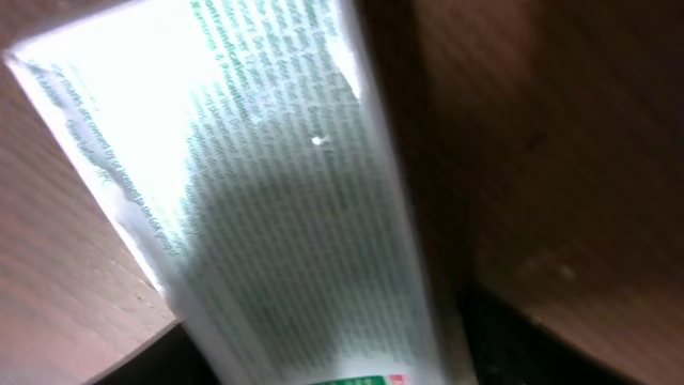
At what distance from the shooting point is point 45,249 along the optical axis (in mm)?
102

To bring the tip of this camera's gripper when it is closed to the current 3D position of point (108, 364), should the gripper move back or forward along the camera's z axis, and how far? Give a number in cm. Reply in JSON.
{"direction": "forward", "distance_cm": 2.7}

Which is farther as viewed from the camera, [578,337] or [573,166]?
[578,337]

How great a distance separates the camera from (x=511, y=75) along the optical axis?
0.071 m

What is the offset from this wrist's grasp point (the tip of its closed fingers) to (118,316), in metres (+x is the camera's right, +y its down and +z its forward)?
(-0.071, 0.006, 0.016)

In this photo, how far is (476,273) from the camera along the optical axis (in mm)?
92

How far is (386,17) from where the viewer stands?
0.223 feet

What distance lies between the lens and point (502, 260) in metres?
0.090

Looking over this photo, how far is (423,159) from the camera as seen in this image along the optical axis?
0.262ft

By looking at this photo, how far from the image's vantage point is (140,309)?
10.9 cm

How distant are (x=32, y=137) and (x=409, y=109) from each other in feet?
0.306

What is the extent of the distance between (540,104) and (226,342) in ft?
0.280

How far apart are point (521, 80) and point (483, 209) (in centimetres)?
3.0

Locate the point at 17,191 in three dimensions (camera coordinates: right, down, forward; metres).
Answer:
(-0.088, 0.000, 0.094)

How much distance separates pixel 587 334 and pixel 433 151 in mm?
73

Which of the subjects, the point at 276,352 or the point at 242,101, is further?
the point at 276,352

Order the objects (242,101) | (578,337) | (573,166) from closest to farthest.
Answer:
(242,101) < (573,166) < (578,337)

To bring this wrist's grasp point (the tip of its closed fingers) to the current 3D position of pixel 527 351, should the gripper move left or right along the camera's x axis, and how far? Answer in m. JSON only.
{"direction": "right", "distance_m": 0.035}

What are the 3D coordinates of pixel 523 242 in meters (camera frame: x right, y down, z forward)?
(0.046, 0.013, 0.087)

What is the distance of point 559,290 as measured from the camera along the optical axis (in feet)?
0.303

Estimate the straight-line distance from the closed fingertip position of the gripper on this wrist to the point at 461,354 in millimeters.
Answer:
42

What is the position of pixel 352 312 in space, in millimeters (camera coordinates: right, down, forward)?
(3, 26, 73)

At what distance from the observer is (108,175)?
60 millimetres

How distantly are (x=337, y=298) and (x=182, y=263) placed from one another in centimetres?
3.1

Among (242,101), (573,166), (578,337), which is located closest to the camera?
(242,101)

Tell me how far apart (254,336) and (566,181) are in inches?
3.12
